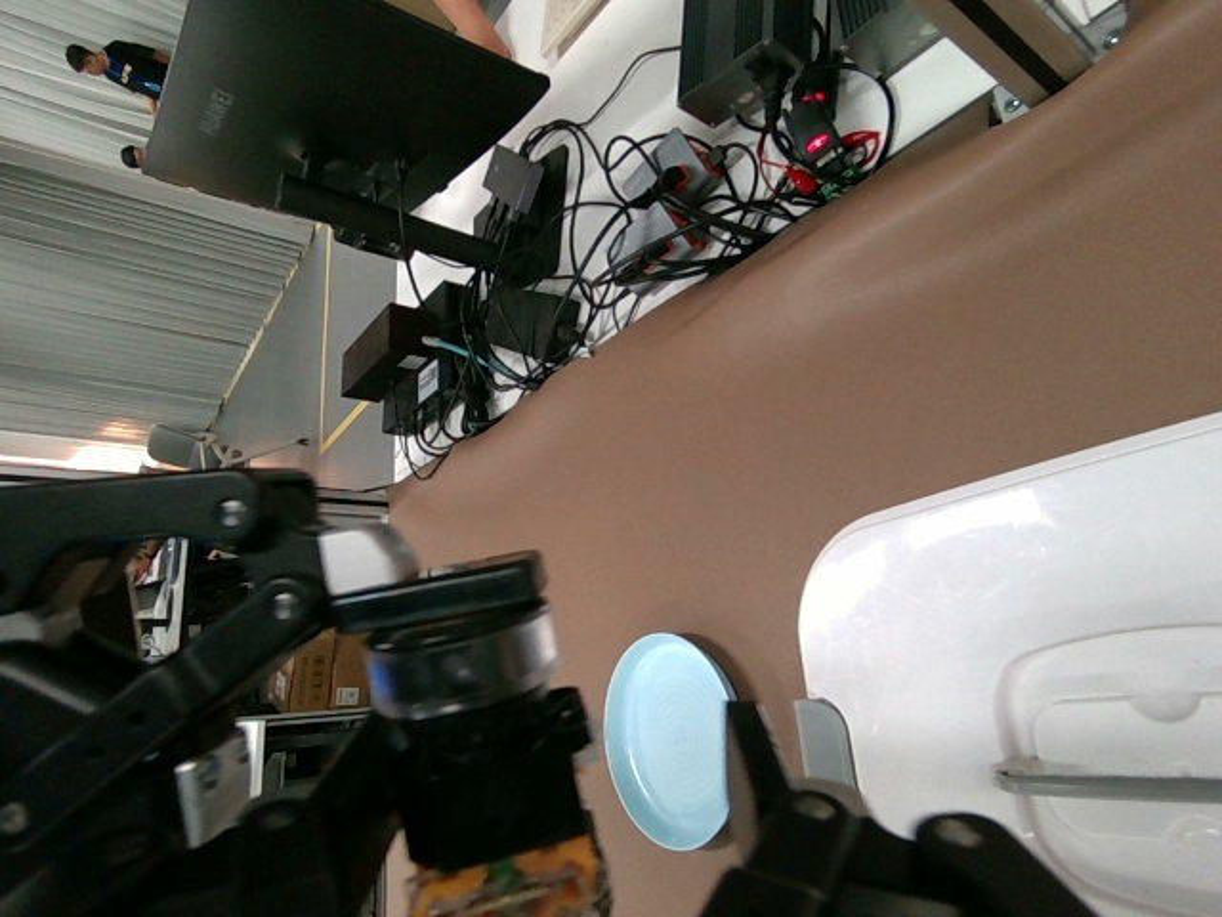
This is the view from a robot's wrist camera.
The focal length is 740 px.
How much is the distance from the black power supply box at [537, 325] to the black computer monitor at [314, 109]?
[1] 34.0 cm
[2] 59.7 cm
[1] 34.0 cm
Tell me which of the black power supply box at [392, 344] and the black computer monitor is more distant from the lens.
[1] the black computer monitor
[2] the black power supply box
[2] the black power supply box
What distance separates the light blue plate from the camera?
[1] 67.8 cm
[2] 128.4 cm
[1] 67.8 cm
